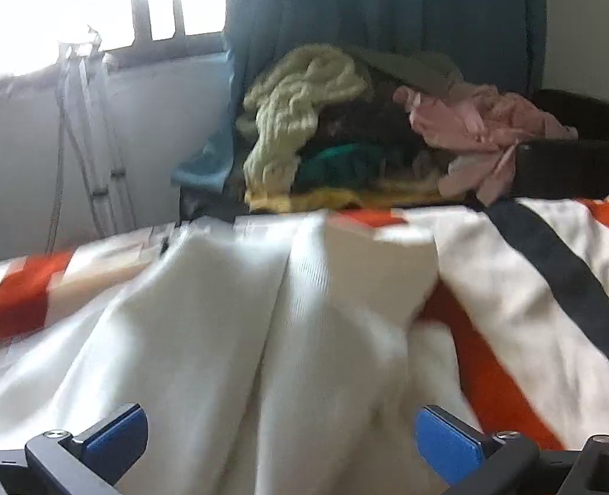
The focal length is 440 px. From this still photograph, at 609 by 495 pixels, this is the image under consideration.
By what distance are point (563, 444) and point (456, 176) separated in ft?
3.281

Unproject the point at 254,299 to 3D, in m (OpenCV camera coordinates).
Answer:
(-0.028, 0.029, 0.243)

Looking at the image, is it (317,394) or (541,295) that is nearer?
(317,394)

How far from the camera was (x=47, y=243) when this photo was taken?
1.487 metres

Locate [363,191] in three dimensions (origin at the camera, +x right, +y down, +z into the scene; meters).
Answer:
(0.162, -0.155, 1.199)

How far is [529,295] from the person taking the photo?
444 millimetres

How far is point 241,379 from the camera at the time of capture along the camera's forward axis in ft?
0.712

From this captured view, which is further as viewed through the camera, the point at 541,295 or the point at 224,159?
the point at 224,159

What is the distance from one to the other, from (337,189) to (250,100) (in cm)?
45.4

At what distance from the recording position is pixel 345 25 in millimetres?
1465

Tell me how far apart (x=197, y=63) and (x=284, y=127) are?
49.7 cm

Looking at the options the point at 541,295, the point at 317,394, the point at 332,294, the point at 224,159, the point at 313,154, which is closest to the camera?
the point at 317,394

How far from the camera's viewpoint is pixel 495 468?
0.250 ft

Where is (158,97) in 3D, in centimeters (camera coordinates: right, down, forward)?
(-50.5, -54.1, 144.1)

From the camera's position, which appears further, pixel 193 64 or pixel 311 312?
pixel 193 64

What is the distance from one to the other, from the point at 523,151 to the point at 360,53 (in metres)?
0.641

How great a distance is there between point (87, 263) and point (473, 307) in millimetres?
433

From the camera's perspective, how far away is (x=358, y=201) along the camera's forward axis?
1.172 m

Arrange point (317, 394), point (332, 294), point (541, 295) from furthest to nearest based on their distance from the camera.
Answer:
1. point (541, 295)
2. point (332, 294)
3. point (317, 394)

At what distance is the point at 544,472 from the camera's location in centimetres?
7.8

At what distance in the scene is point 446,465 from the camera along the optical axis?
0.366ft

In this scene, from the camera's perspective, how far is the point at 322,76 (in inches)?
51.52

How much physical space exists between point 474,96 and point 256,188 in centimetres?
78.2
